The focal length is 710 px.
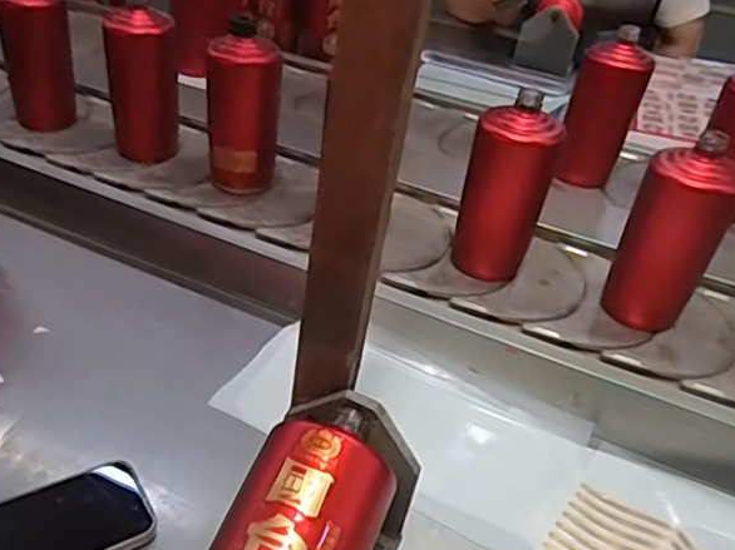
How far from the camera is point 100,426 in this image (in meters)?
0.56

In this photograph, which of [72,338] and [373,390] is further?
[373,390]

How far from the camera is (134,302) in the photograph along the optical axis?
667 mm

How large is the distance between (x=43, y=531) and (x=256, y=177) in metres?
0.49

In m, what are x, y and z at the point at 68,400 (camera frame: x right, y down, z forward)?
(-0.256, 0.107, 0.585)

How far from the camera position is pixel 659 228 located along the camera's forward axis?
2.265 feet

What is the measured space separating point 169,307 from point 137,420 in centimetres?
13.2

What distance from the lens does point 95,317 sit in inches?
26.08

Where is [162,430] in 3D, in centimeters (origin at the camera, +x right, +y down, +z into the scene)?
(-17.0, 12.9, 57.2)

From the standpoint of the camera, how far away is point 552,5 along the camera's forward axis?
123.5 cm

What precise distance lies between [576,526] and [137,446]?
0.35 metres

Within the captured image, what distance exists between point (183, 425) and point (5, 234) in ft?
1.03

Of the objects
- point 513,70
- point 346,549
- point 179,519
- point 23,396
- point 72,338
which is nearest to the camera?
point 346,549

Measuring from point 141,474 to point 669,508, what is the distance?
16.91 inches

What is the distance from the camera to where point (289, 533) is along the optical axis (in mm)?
372

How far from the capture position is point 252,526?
37.1 cm

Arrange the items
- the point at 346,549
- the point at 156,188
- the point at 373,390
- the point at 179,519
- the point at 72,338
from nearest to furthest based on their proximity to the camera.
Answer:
the point at 346,549, the point at 179,519, the point at 72,338, the point at 373,390, the point at 156,188

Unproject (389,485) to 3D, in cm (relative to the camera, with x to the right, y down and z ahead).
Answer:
(1.2, 12.7, 42.5)

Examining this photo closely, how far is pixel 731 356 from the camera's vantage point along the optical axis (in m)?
0.71

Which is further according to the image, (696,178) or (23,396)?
(696,178)

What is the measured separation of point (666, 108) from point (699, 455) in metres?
0.75

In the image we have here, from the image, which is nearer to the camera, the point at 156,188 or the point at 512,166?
the point at 512,166

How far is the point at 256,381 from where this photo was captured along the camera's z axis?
637 mm
